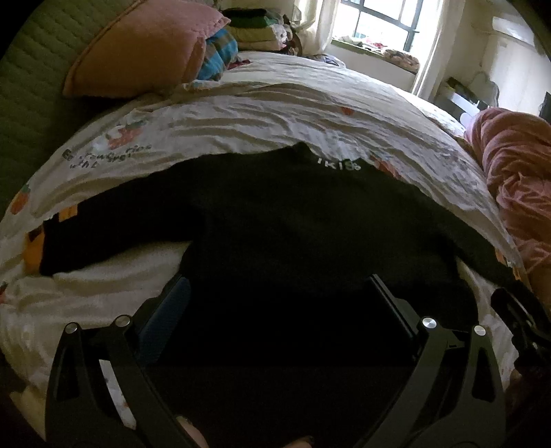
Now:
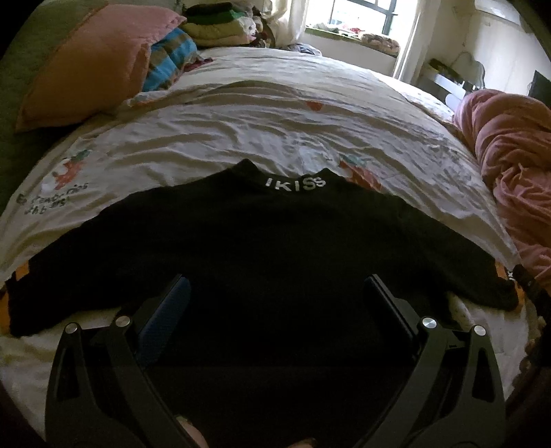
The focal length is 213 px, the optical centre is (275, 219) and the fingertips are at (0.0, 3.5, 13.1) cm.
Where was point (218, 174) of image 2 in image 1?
[278, 150]
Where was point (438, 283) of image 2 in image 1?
[450, 246]
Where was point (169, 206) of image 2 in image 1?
[241, 166]
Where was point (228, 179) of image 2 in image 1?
[288, 153]
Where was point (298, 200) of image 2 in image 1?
[341, 175]
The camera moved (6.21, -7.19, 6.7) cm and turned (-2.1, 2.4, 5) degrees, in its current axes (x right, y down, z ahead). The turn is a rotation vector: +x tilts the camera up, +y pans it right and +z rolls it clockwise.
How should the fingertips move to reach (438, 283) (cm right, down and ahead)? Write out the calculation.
In image 1: (450, 246)
Lens distortion: too large to triangulate
Depth by eye ≈ 21.8 cm
Right of the camera ≈ 22.5 cm
Down from the camera ≈ 8.8 cm
Offset = (right, down, depth) - fingertips = (22.5, 8.8, 21.8) - (0.0, 3.5, 13.1) = (22.5, 5.3, 8.7) cm
Is that point where the fingertips would close? no
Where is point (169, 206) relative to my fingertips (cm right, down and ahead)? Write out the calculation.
In image 1: (241, 166)
Lens distortion: too large to triangulate
Depth by eye ≈ 25.2 cm
Right of the camera ≈ -13.7 cm
Down from the camera ≈ -1.8 cm
Offset = (right, down, depth) - fingertips = (-13.7, -1.8, 25.2) - (0.0, 3.5, 13.1) = (-13.7, -5.3, 12.1) cm
Is that point where the fingertips would close? no
